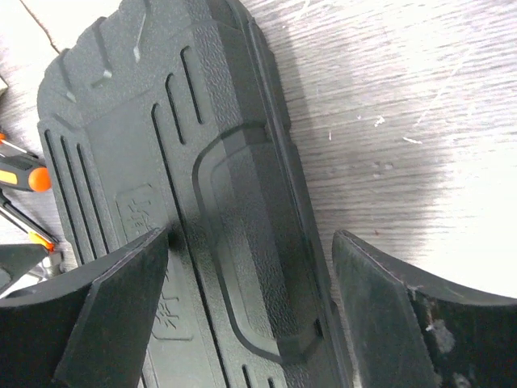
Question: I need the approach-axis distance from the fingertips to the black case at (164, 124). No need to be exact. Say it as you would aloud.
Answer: thirty millimetres

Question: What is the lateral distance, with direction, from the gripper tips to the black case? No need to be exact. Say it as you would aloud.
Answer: thirty-seven millimetres to the left

